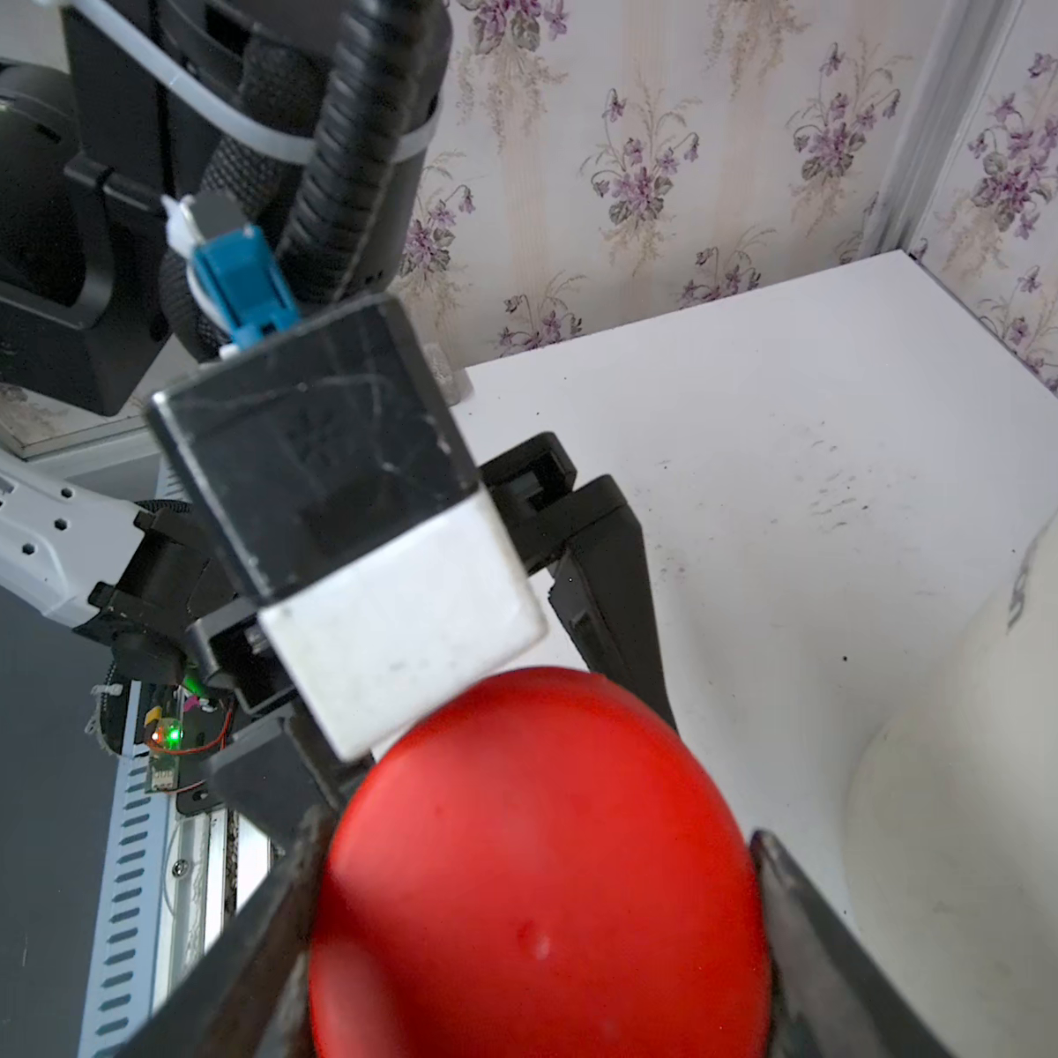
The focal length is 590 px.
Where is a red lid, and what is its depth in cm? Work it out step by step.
Position in the image: (539, 901)
Edges: (327, 863), (750, 863)
Size in pixels = 750 − 327 = 423 px
Real size ≈ 6.0 cm
Distance = focal length × real size ÷ size in pixels = 590 × 6.0 ÷ 423 = 8.4 cm
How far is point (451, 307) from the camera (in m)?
0.656
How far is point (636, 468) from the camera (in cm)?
55.3
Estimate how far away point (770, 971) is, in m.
0.083
